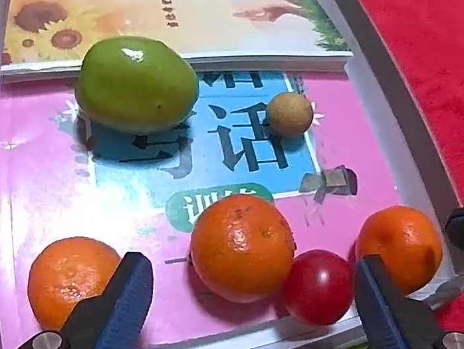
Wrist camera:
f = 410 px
Operator: Split the photo with one vertical cut so the red tomato near (x=317, y=286) and the green fruit near (x=137, y=84) land in different parts: is the green fruit near (x=137, y=84) in the left or right part?
Robot: Left.
Operator: To correct an aim that landed on the small brown fruit near (x=290, y=113) when the green fruit near (x=137, y=84) was the target, which way in the image should it move, left or right?
Robot: Left.
Operator: Suppose the image is mirrored across its vertical midline. Is the red tomato near (x=317, y=286) then right or left of centre?
Robot: Left.
Operator: If the screen darkens row by row starting at the top, which of the red tomato near (x=317, y=286) or the small brown fruit near (x=290, y=113) goes dark first?
Robot: The small brown fruit.
Operator: If you crop this photo from the top edge downward, is the small brown fruit near (x=290, y=113) the last of the two to be cut away, compared with the red tomato near (x=317, y=286)?
Robot: No.
